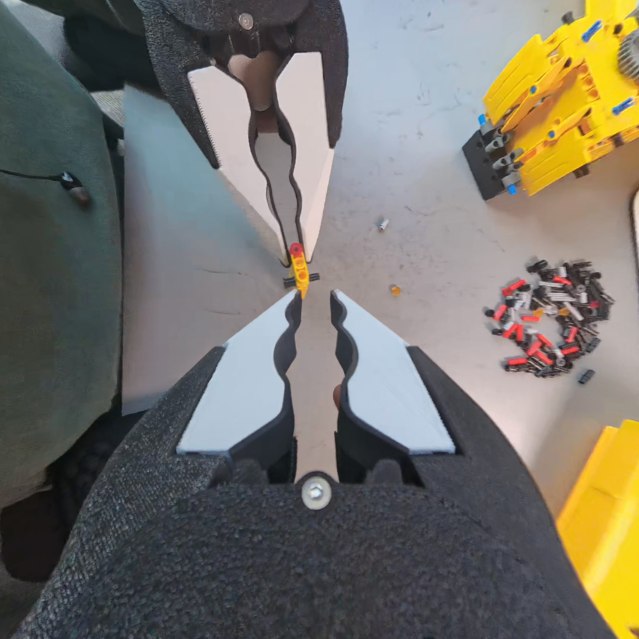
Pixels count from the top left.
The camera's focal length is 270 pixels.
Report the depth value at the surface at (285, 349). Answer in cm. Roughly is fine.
Approx. 10cm.
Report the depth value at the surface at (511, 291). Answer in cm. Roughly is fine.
Approx. 26cm.
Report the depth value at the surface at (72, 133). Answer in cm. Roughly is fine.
Approx. 20cm.
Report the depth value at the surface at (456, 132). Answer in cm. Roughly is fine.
Approx. 26cm.
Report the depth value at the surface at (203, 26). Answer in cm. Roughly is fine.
Approx. 12cm.
